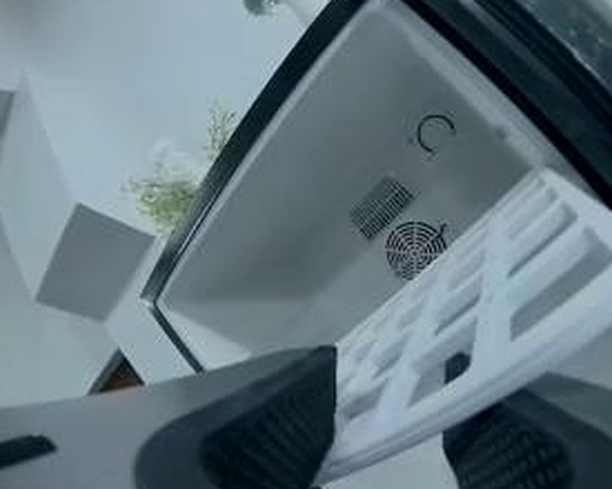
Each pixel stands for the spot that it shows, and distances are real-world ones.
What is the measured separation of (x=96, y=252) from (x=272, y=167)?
0.733 metres

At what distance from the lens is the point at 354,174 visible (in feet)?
1.329

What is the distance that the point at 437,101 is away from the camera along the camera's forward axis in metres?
0.332

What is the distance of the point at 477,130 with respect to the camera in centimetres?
32.2

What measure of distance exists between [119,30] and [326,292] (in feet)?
3.201

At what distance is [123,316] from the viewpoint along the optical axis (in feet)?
3.036

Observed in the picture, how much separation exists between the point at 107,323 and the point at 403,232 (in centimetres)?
94.0

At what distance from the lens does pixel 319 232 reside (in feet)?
1.542

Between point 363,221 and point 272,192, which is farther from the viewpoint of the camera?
point 363,221

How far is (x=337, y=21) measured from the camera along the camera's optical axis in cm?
17.7

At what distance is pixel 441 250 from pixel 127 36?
101.2 centimetres

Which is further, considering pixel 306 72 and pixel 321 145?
pixel 321 145

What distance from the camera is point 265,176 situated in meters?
0.267

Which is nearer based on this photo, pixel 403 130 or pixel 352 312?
pixel 403 130

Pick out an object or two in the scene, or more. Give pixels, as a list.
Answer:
- shelf (508, 287)
- fridge (366, 165)

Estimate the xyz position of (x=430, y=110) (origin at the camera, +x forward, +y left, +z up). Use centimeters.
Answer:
(34.0, -13.8, 15.2)

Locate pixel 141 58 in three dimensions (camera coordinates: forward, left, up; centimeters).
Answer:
(81.7, 46.8, 48.0)

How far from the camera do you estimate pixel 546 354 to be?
2.44 inches
